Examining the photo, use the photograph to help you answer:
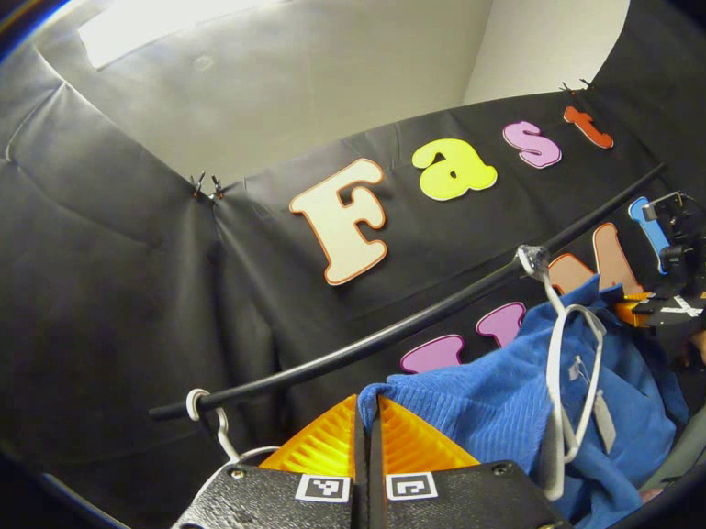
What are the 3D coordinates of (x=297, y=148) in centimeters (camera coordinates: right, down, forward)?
(-36.4, -85.4, 174.5)

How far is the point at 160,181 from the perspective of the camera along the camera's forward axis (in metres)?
0.563

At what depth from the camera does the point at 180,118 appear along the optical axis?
1.190m

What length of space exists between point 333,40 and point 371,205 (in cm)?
120.2

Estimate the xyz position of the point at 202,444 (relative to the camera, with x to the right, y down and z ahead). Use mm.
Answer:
(-217, 291, 302)

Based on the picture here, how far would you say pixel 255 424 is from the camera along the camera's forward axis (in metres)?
0.437

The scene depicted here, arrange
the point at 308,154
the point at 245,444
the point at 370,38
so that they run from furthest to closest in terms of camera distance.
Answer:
1. the point at 370,38
2. the point at 308,154
3. the point at 245,444

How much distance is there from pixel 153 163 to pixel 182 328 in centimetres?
46.1

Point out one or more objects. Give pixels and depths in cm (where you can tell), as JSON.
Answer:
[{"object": "garment", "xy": [504, 402]}, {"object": "rail", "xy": [375, 337], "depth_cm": 23.3}]

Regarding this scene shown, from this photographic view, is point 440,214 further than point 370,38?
No

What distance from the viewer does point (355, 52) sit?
47.34 inches

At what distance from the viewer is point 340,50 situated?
1160 millimetres

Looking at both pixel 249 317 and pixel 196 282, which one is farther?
pixel 249 317

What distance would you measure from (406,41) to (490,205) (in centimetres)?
138.6

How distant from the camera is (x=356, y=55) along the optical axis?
4.008 ft

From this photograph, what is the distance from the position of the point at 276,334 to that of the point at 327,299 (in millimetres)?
156

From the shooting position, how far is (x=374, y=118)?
172.4 centimetres

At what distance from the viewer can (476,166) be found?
2.374 ft
